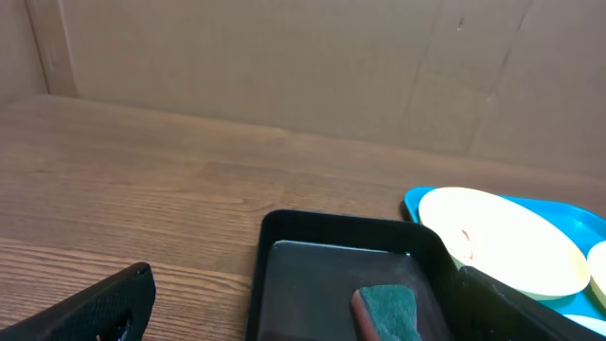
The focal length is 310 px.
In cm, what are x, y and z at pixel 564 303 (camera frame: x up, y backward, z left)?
(-13.8, -31.7, -27.1)

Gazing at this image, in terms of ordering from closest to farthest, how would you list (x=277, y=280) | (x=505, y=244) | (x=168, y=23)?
(x=277, y=280)
(x=505, y=244)
(x=168, y=23)

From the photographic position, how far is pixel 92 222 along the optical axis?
1.085 feet

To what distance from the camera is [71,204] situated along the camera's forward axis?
13.76 inches

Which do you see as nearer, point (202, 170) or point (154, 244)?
point (154, 244)

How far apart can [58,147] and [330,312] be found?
0.455 metres

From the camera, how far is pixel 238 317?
26.0cm

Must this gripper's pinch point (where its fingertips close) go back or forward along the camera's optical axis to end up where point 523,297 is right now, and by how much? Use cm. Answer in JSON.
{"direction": "back", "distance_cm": 2.4}

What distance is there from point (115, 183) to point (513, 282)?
48.8 cm

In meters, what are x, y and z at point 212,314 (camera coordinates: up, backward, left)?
(-0.121, -0.259, 0.078)

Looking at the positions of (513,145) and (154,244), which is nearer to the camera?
(154,244)

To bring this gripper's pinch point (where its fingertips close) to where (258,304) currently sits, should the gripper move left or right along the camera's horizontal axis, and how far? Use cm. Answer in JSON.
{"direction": "left", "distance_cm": 3.9}

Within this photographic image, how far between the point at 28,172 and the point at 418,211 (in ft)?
1.644

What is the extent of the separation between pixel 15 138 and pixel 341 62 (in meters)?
0.526

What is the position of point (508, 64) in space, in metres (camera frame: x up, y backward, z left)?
(0.188, -0.539, -0.361)

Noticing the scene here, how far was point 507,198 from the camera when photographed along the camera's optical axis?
47.9 cm

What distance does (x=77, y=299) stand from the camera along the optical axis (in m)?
0.068

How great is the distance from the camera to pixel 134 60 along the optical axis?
566 millimetres

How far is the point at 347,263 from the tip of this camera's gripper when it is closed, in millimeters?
242

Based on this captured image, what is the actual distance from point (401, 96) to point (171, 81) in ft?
1.423

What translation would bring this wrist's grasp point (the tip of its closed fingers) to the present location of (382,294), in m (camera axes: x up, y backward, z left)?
(-0.074, -0.173, -0.069)

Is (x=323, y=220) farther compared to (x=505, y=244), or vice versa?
(x=505, y=244)

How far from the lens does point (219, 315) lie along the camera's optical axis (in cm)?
25.9

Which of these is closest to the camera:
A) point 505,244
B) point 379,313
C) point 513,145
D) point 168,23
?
point 379,313

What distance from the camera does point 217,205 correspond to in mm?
386

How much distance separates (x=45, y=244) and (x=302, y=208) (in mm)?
272

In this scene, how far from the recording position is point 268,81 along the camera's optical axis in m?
0.574
